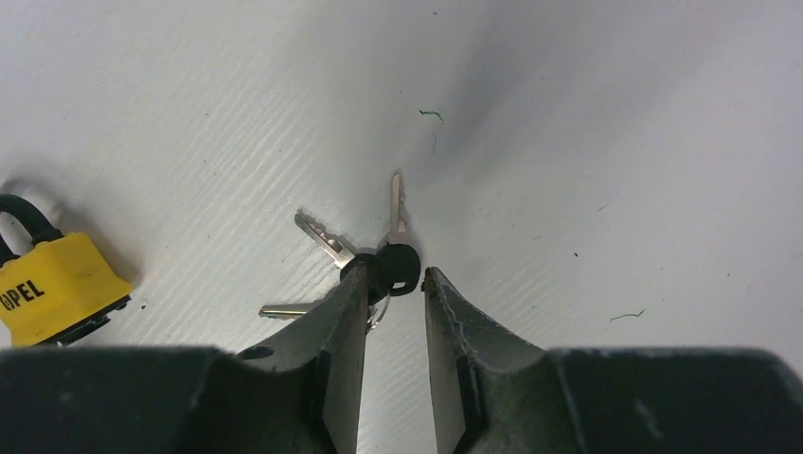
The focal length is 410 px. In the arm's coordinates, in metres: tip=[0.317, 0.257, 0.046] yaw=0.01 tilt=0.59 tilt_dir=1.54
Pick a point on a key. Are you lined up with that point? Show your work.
Key: at (341, 254)
Going straight down, the gripper lands at: (394, 243)
Gap right in the image ≈ -0.024 m
Gap up in the image ≈ -0.007 m
Image right, in the arm's axes = (cos(yaw), sin(yaw)) = (cos(0.01), sin(0.01)) = (1.000, 0.010)
Image up, in the arm's axes = (-sin(yaw), cos(yaw)) = (-0.010, 1.000)
Move = gap right × image right + gap up × image up = -0.024 × (1.000, 0.010) + (-0.007) × (-0.010, 1.000) = (-0.024, -0.007) m
New position = tip + move = (0.317, 0.257) + (-0.024, -0.007) = (0.293, 0.250) m
Distance to move = √((-0.024)² + (-0.007)²) = 0.025 m
Lined up (within 0.02 m)? 0.025 ≥ 0.02, so no
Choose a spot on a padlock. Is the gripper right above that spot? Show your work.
Padlock: at (62, 288)
Going straight down, the gripper lands at: (394, 243)
Gap right in the image ≈ -0.132 m
Gap up in the image ≈ -0.010 m
Image right, in the arm's axes = (cos(yaw), sin(yaw)) = (cos(0.01), sin(0.01)) = (1.000, 0.010)
Image up, in the arm's axes = (-sin(yaw), cos(yaw)) = (-0.010, 1.000)
Move = gap right × image right + gap up × image up = -0.132 × (1.000, 0.010) + (-0.010) × (-0.010, 1.000) = (-0.132, -0.011) m
New position = tip + move = (0.317, 0.257) + (-0.132, -0.011) = (0.185, 0.246) m
Distance to move = √((-0.132)² + (-0.011)²) = 0.132 m
Lined up (within 0.02 m)? 0.132 ≥ 0.02, so no
